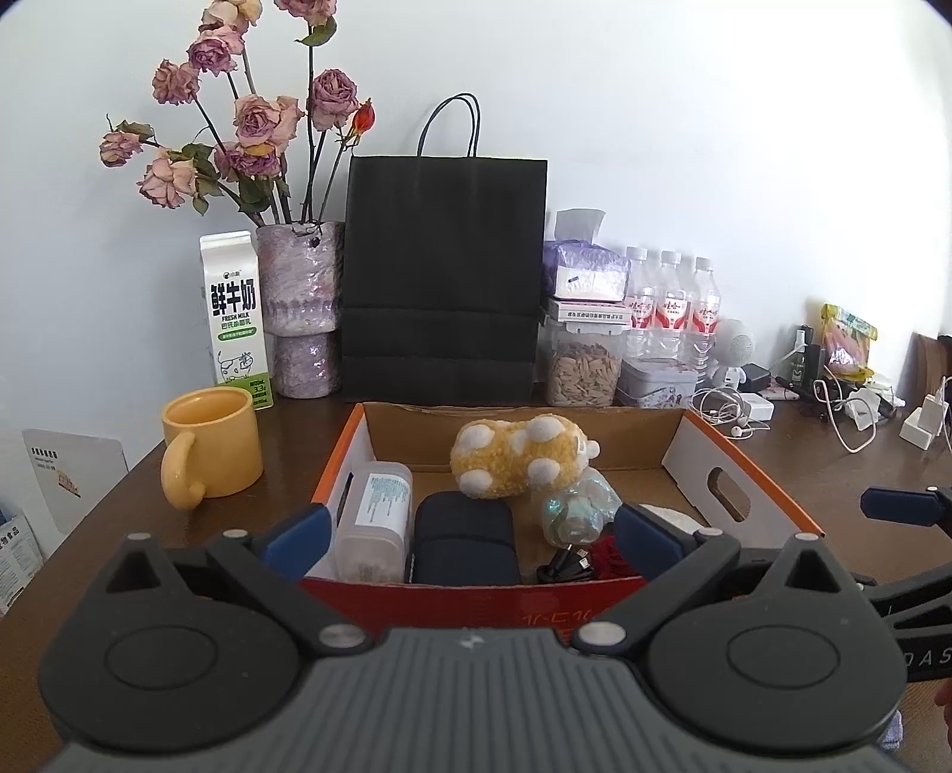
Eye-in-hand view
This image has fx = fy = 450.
Prompt: Sweeping sideways from the photo's centre, which direction gets you to the edge without ever passing the yellow mug, right or left?
Response: right

Prompt: Facing the camera, which way do I nudge the yellow plush toy so it gets nearer the yellow mug, my left or right?
Response: right

Prompt: To centre the milk carton near (229, 258) by extending the frame, which side should I extend, right or left?
Response: left

